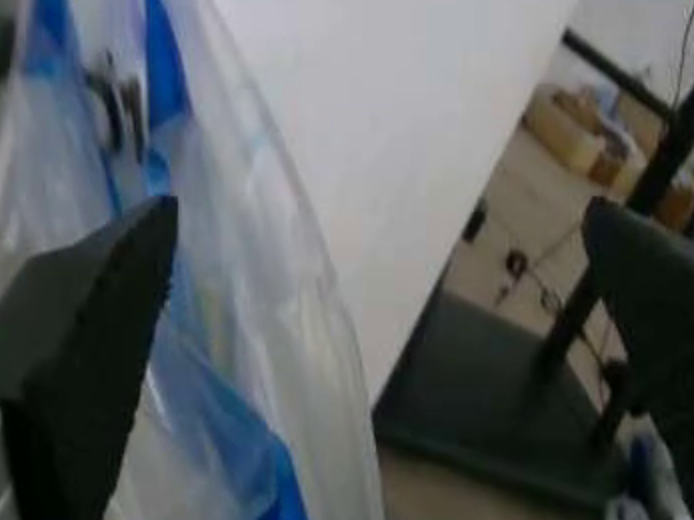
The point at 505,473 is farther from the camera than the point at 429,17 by 24.5 inches.
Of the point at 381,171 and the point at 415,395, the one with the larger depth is the point at 415,395.
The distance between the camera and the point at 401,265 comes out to 26.3 inches.
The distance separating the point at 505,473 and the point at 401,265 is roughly 23.3 inches.
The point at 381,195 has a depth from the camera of 23.6 inches.
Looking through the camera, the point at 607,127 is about 123.2 inches away.
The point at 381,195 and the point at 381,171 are 0.9 inches apart.
